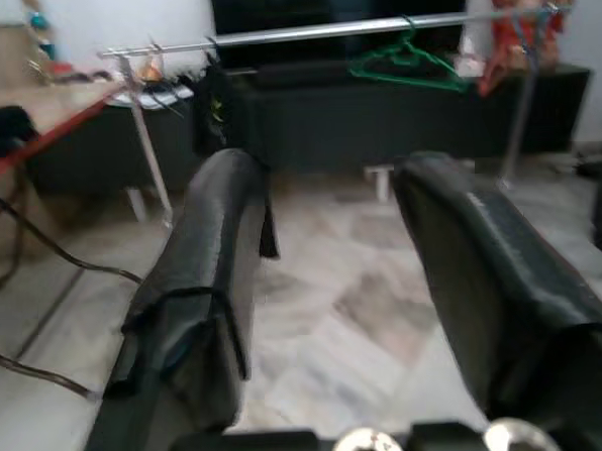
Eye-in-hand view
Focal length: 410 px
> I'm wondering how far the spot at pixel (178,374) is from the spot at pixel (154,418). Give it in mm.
8 mm
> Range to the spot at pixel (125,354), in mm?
76 mm
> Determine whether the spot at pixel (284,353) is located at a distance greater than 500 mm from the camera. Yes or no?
yes
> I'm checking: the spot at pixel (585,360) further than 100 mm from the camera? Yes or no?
no
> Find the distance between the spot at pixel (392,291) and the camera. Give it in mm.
1370 mm
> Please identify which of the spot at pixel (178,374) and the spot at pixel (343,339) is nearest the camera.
the spot at pixel (178,374)
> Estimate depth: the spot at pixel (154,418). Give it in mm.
69 mm
